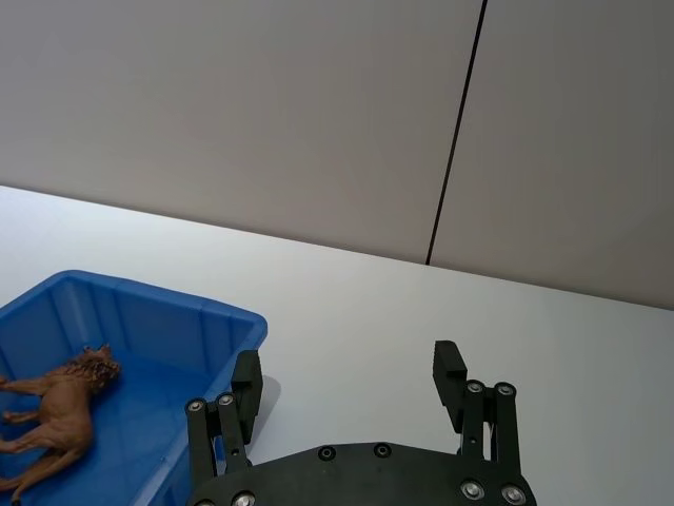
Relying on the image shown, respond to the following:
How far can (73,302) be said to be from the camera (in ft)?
1.079

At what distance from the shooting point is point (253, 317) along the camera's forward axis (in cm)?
29.6

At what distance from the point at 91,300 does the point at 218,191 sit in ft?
0.823

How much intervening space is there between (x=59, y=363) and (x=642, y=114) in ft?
1.843

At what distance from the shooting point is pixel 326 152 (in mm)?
484

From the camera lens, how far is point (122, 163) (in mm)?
558

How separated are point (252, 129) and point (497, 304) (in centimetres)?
34.5

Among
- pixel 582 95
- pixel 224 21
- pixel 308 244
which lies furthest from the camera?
pixel 308 244

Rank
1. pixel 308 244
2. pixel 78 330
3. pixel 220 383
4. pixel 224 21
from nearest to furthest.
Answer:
pixel 220 383 < pixel 78 330 < pixel 224 21 < pixel 308 244

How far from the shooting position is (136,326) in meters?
0.328

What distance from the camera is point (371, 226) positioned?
51.6 centimetres

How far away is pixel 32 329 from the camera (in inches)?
11.82

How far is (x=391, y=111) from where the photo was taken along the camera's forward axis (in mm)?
445

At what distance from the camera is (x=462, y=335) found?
0.404 metres

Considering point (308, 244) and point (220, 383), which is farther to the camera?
point (308, 244)

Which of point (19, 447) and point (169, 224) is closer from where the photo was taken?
point (19, 447)

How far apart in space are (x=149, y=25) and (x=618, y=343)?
23.72 inches

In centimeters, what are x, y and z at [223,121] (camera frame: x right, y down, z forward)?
(-13.3, -15.8, 49.6)

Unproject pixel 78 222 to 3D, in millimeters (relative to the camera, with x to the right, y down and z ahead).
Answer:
(-335, -40, 537)

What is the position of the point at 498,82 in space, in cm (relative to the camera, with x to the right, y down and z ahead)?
(16.2, -16.9, 40.9)

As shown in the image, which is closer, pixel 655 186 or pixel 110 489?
pixel 110 489

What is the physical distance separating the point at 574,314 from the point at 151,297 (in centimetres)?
42.0

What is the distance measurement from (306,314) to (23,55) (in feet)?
1.576
